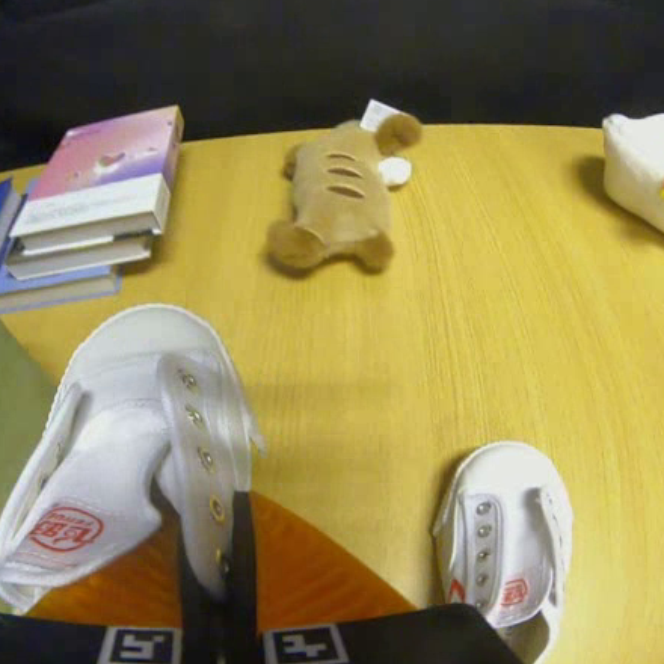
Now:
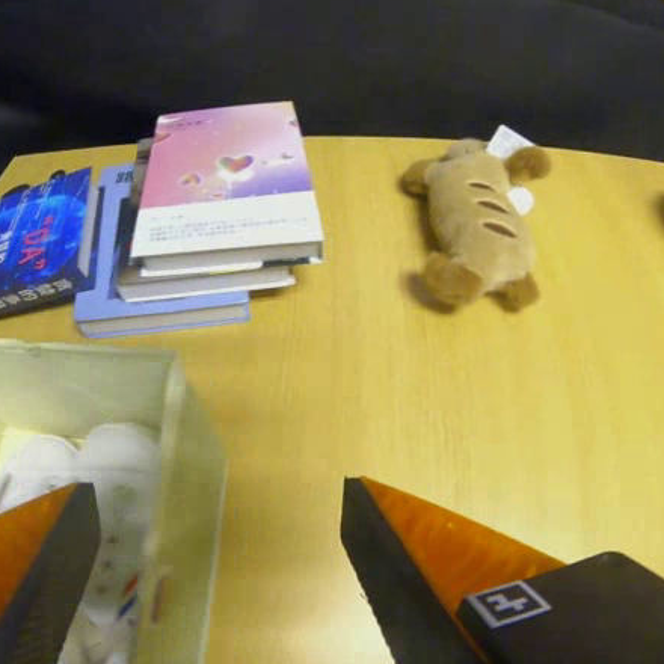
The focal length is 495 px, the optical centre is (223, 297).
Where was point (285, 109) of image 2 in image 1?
[169, 112]
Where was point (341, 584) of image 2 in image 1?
hidden
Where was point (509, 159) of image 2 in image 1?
[378, 130]
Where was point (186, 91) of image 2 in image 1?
[103, 108]
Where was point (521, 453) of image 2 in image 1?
[359, 413]
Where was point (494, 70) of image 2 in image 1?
[391, 56]
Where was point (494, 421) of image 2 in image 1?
[331, 380]
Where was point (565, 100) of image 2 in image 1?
[478, 78]
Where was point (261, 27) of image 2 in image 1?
[159, 44]
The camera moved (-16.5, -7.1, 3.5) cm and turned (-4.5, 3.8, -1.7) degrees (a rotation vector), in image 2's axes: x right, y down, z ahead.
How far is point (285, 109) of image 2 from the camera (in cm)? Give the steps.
Match in image 1: (169, 112)
Lens distortion: too large to triangulate
Depth by eye ≈ 52.6 cm
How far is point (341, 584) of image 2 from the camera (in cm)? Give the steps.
Match in image 1: hidden, so can't triangulate
Depth by eye ≈ 29.5 cm
